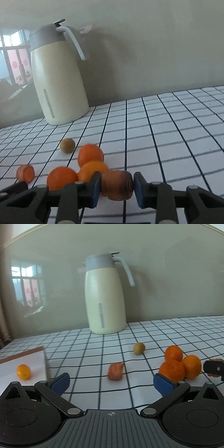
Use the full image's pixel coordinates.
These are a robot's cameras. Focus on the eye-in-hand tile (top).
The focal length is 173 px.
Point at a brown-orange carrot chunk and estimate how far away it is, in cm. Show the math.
Position in the image: (117, 185)
Endpoints: (117, 201), (117, 170)
Size in pixels = 201 - 170 = 31 px
True size ≈ 2.4 cm
Depth = focal length · true size / size in pixels = 173 · 2.4 / 31 = 13.4 cm
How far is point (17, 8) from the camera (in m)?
0.405
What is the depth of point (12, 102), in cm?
56.2
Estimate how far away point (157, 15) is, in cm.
41.4
